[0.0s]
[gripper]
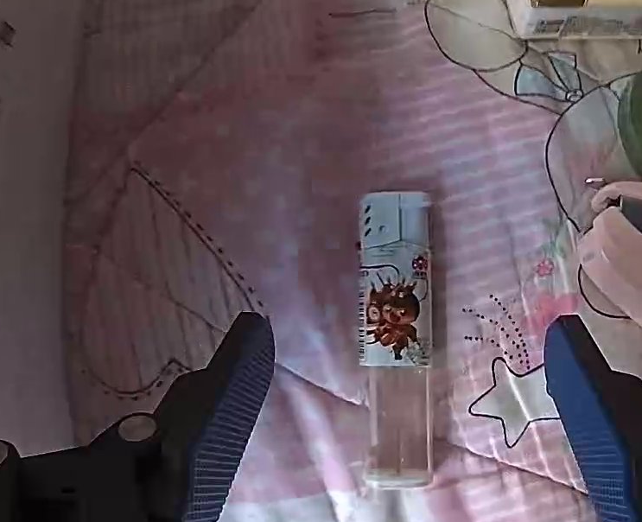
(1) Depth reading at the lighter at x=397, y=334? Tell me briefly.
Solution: I'd say 5.4in.
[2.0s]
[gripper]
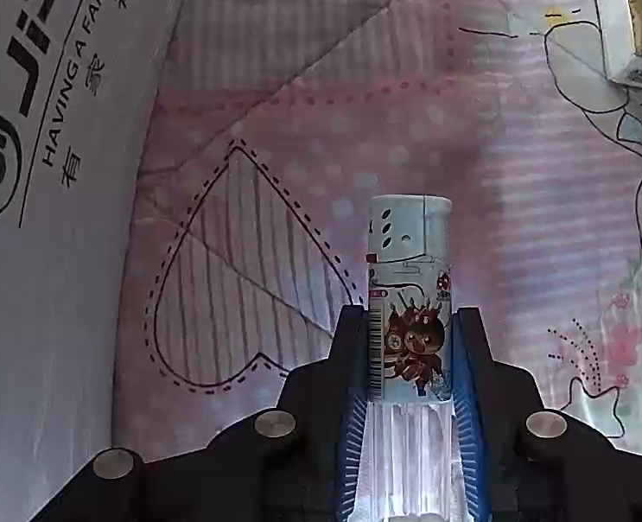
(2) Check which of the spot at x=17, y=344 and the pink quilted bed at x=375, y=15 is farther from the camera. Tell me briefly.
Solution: Looks like the pink quilted bed at x=375, y=15.
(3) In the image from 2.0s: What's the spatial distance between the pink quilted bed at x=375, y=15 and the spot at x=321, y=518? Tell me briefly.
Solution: About 5.5in, straight-line.
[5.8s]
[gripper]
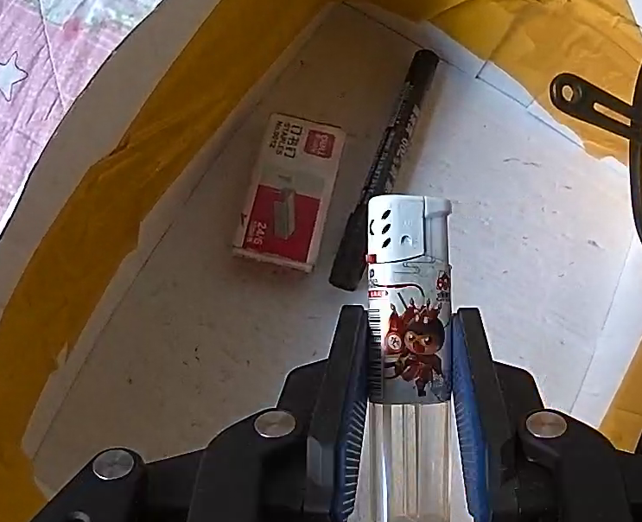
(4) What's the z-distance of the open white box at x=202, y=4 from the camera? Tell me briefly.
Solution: Roughly 6.1in from the viewpoint.
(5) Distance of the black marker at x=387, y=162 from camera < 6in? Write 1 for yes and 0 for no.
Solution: 0
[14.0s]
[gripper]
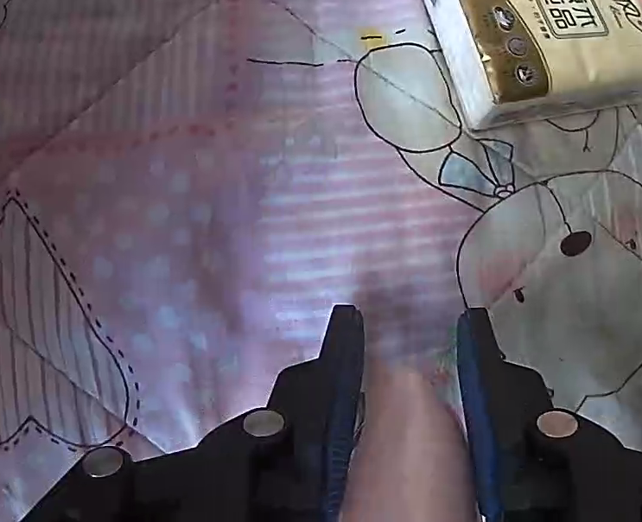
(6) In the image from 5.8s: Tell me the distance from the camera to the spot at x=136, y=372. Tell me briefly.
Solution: Somewhere near 8.9in.
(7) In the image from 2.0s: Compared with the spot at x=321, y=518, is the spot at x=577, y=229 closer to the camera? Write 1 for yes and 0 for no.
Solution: 0
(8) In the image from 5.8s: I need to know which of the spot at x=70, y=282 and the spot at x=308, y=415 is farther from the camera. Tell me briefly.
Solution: The spot at x=70, y=282 is deeper.
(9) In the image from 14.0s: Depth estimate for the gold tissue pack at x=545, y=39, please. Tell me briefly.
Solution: Roughly 5.0in.
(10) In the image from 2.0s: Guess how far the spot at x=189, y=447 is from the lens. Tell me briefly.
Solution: Maybe 5.6in.
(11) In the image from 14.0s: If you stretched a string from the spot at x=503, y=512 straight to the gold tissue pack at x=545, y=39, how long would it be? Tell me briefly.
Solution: Close to 4.7in.
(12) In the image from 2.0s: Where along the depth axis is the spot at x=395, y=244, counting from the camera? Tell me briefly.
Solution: Roughly 4.6in from the viewpoint.
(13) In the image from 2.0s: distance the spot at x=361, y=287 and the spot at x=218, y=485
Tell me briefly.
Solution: Just about 3.2in.
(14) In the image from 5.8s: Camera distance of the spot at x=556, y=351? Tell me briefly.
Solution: It's about 9.7in away.
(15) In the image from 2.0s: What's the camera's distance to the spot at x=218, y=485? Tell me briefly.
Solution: I'd estimate 2.9in.
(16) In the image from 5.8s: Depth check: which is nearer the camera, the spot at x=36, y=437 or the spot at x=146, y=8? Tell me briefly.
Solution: The spot at x=36, y=437 is closer to the camera.
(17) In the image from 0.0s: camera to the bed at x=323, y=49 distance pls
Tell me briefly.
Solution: Maybe 6.0in.
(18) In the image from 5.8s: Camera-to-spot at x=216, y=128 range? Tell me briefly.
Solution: That's 9.1in.
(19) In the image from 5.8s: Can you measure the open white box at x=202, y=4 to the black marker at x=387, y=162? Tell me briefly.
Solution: approx 4.8in
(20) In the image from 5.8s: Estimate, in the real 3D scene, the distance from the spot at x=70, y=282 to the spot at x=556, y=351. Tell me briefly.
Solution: Just about 8.7in.
